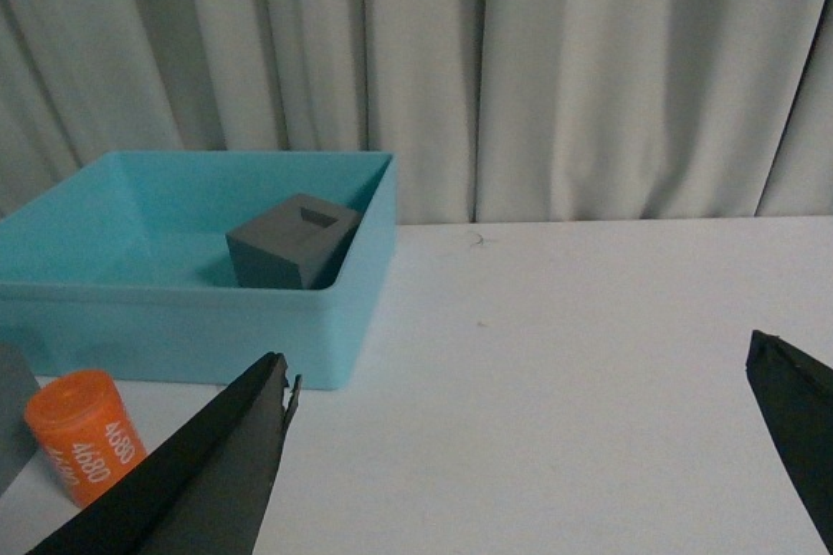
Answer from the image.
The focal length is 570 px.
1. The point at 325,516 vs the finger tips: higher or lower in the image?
lower
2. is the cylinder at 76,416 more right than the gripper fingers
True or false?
false
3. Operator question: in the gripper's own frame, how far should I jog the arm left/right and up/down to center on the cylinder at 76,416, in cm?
left: 22.0; down: 18.4
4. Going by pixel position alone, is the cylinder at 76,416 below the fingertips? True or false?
true
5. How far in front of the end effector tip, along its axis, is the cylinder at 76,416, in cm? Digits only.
14.8
